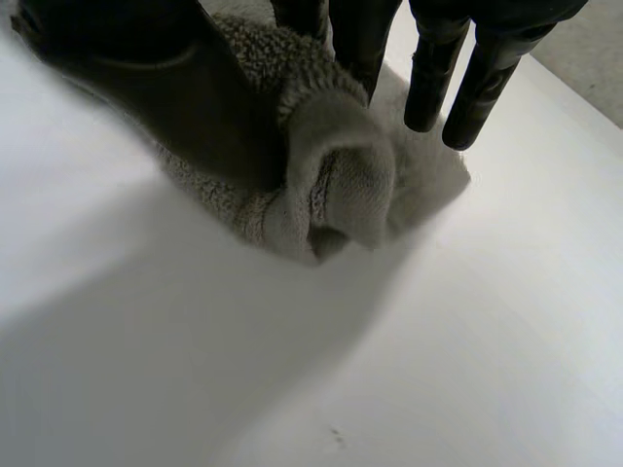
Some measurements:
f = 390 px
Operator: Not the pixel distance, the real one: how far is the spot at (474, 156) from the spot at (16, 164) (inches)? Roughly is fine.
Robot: 14 inches
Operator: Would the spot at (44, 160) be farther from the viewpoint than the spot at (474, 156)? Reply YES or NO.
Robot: NO
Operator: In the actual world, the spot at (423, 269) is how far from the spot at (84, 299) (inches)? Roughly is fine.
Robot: 8 inches
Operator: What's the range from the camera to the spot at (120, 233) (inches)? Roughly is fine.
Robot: 8 inches
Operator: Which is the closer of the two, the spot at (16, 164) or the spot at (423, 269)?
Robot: the spot at (16, 164)
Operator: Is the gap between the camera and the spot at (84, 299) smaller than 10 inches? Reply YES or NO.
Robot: YES
